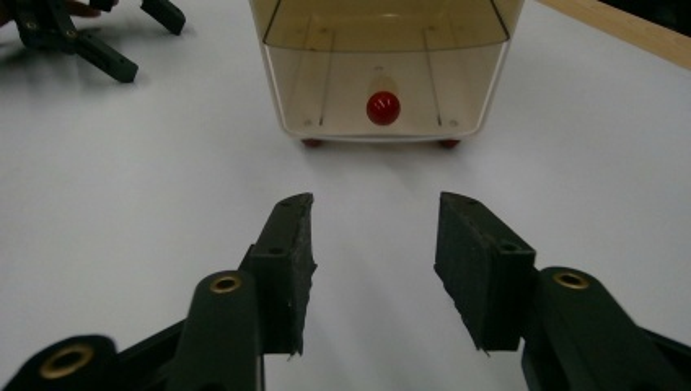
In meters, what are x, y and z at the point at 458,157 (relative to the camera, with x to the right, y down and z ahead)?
(0.077, -0.026, 0.236)

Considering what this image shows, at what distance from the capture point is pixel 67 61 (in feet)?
1.082

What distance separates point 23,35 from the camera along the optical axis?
0.258m

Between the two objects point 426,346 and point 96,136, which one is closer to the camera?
point 426,346

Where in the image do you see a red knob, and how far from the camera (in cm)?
(383, 106), 19.5 cm

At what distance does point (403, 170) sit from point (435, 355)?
0.114 m

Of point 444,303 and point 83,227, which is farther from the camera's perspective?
point 83,227

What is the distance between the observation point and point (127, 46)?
0.343m

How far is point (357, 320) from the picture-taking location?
172 millimetres

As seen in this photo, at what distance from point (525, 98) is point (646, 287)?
156 mm

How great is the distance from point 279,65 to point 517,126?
0.565 feet

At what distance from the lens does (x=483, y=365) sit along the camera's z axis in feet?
0.517

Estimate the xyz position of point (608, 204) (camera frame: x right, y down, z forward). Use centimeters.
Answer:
(15.8, 0.5, 20.9)

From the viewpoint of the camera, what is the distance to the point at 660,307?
0.171m

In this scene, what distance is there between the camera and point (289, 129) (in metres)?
0.223

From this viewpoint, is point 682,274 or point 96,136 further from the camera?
point 96,136

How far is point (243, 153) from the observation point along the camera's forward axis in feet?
0.806

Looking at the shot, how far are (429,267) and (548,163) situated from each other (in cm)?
11.5
